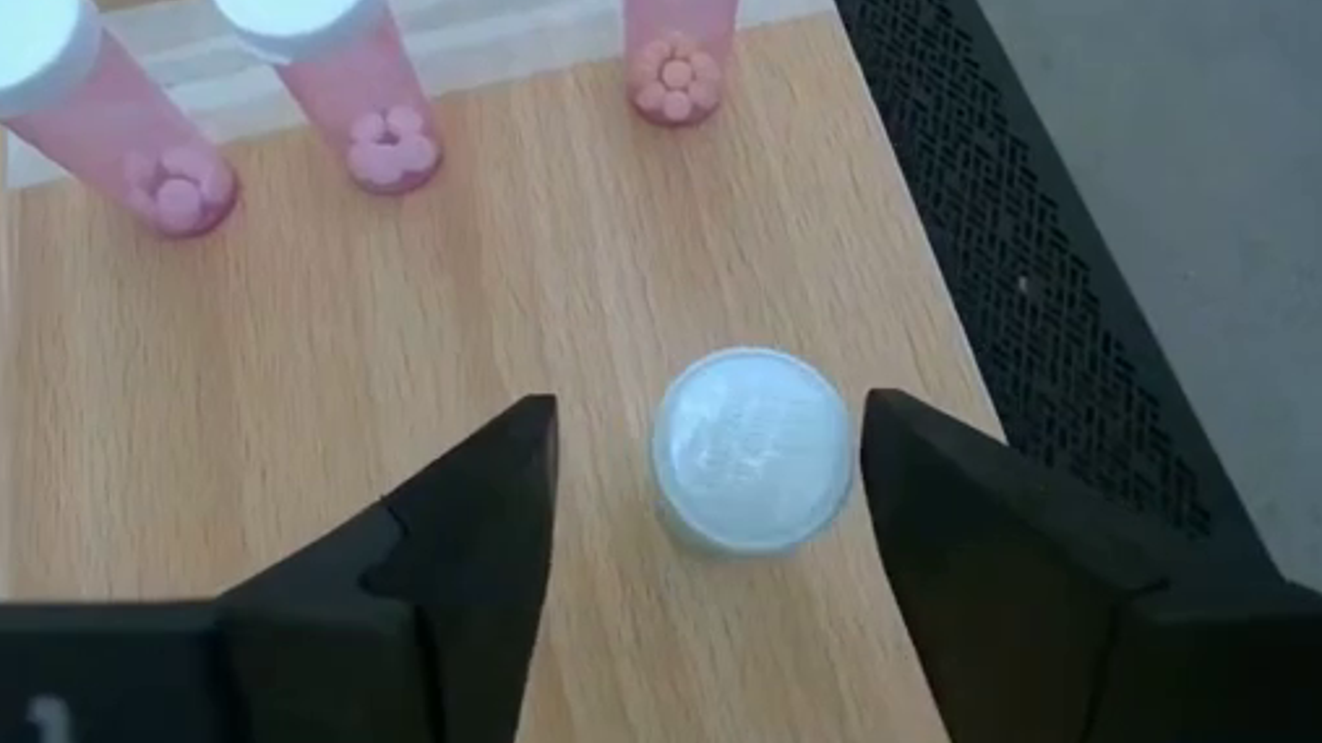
Weighing the white cap against the shelf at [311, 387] for camera distance, the nearer is the white cap.
